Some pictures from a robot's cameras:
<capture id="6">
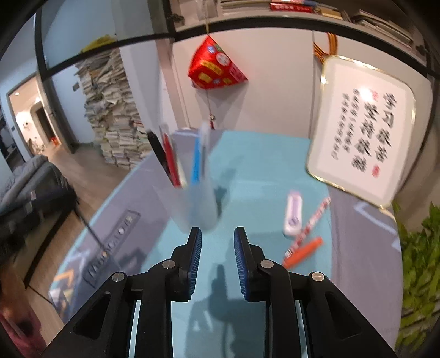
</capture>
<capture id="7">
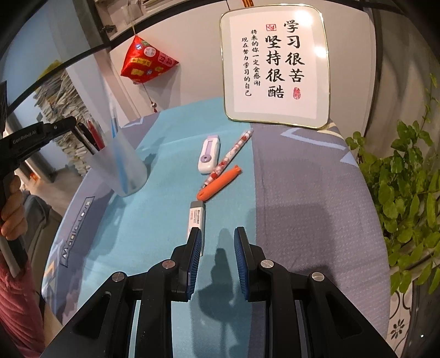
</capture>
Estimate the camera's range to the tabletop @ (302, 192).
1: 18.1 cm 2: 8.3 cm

1

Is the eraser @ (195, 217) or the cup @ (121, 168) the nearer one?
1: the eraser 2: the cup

1

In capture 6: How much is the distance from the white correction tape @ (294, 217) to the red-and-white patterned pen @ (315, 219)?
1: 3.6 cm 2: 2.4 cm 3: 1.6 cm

1

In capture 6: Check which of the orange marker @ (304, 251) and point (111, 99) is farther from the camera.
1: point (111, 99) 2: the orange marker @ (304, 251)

1

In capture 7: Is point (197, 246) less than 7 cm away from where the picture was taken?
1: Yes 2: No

2

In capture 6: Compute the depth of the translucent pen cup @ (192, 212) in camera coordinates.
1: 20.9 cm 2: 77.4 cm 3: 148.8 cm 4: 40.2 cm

1

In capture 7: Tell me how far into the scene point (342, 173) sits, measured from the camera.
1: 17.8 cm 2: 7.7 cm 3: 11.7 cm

1

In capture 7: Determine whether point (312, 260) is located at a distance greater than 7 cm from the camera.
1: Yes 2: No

1

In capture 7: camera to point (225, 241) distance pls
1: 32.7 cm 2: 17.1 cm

2

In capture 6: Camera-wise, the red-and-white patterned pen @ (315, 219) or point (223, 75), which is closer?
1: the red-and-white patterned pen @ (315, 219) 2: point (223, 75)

1

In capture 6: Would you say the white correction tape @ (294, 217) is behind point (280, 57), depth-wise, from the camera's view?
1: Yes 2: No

2

